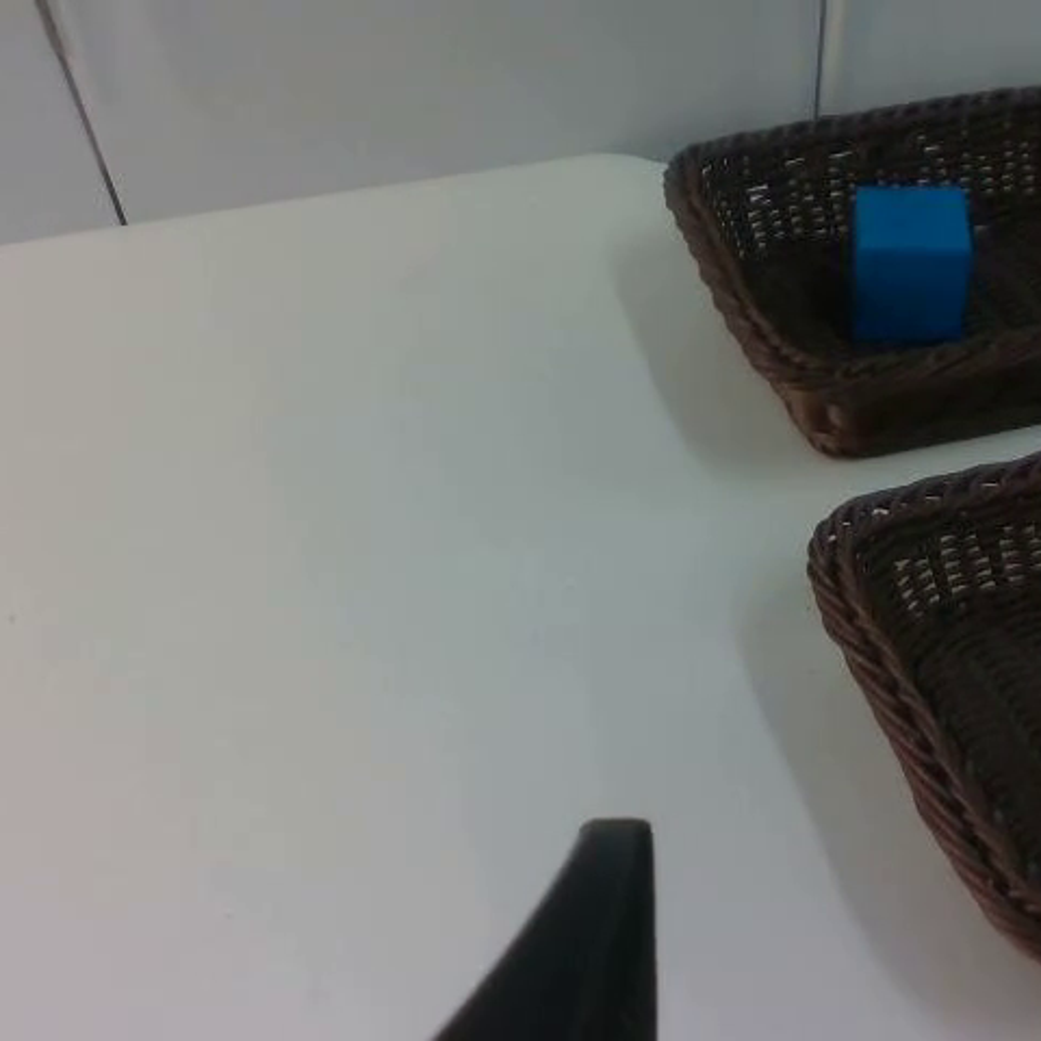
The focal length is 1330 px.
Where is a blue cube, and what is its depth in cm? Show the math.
Position in the image: (911, 239)
Opposite edges: (851, 264), (970, 264)
Size in the image = 970 - 851 = 119 px
Physical size ≈ 5.2 cm
Distance from the camera = focal length · physical size / size in the image = 1330 · 5.2 / 119 = 58.1 cm
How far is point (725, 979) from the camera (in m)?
0.423
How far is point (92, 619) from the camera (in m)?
0.528
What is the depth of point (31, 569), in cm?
54.6
